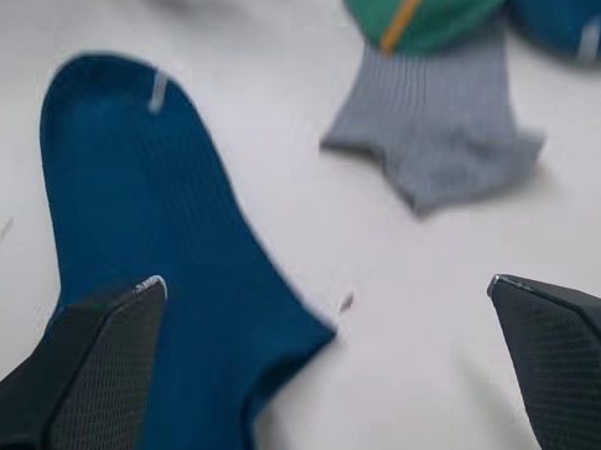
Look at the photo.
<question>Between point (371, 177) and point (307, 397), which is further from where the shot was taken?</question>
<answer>point (371, 177)</answer>
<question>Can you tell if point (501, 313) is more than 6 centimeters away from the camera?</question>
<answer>yes</answer>
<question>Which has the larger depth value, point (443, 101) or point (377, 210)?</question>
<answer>point (443, 101)</answer>
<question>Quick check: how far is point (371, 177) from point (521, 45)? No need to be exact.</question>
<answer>about 13 centimeters</answer>
